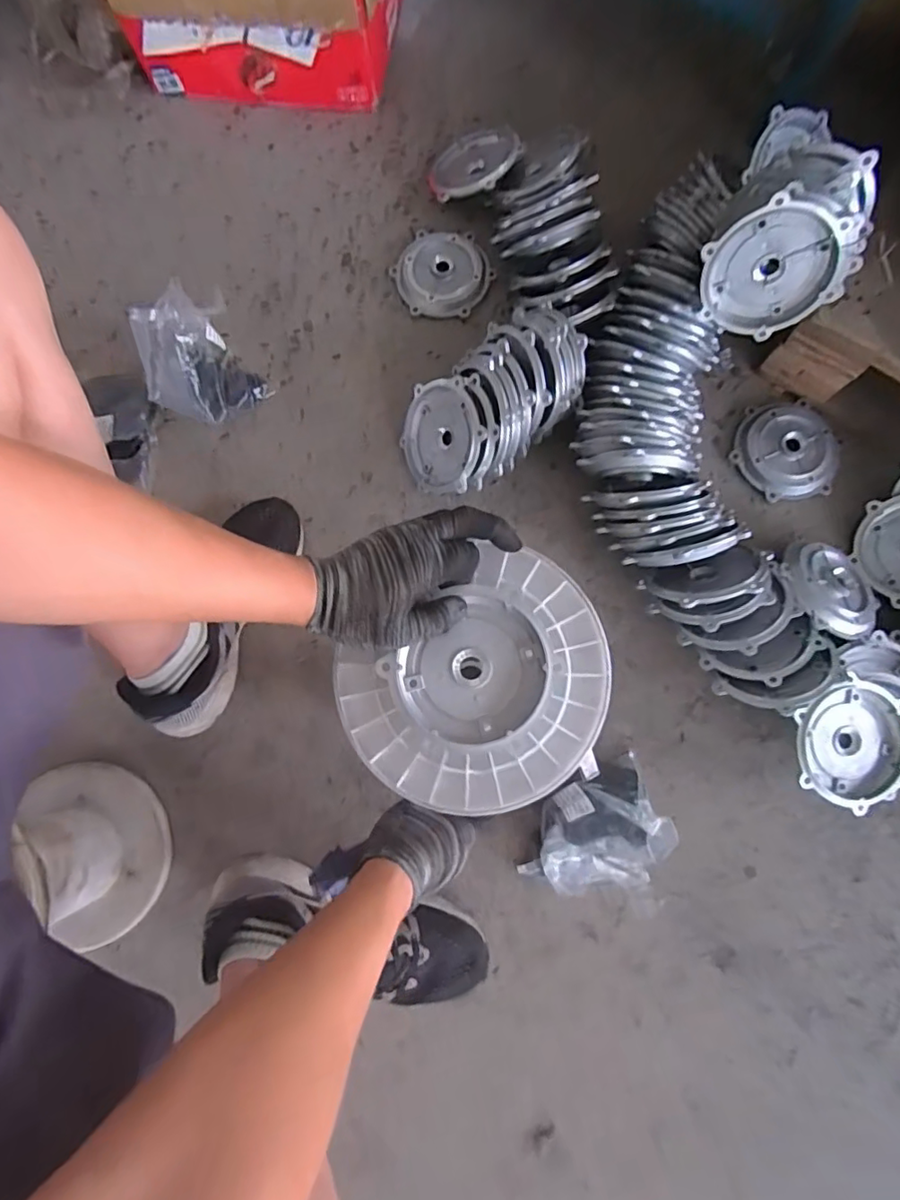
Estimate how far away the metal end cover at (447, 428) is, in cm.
67.9
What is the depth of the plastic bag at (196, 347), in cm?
67.8
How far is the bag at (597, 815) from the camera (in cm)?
60.2
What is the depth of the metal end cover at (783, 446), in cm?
70.4
